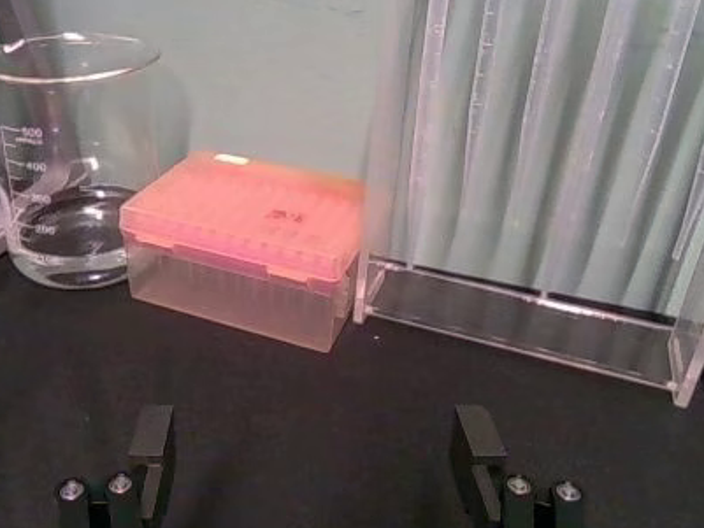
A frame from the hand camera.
Check whether the distance from the camera to the point at (450, 372) exceeds 0.49 metres.
A) No B) Yes
Answer:
A) No
From where the camera is, is the point at (183, 242) the more distant one compared to the point at (406, 470)?
A) Yes B) No
Answer:
A) Yes
Does the gap between the lens and the point at (687, 369) exceed 0.15 metres?
A) No B) Yes
Answer:
B) Yes
the depth at the point at (322, 185)?
A) 0.369 metres B) 0.173 metres
Answer:
A) 0.369 metres
